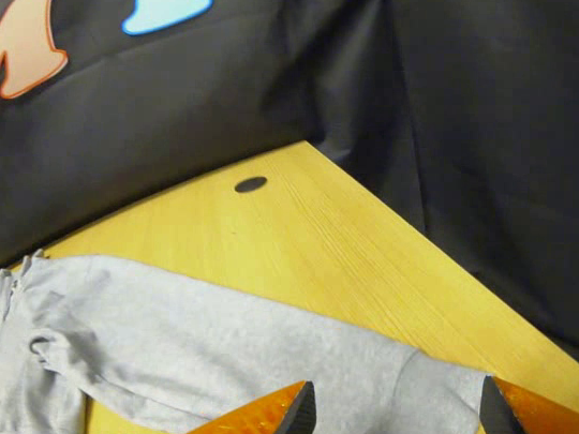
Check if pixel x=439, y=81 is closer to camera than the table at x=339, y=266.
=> nope
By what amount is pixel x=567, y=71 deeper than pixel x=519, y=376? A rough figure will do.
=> My estimate is 7 inches.
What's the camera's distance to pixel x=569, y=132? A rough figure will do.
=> Maybe 15 inches.
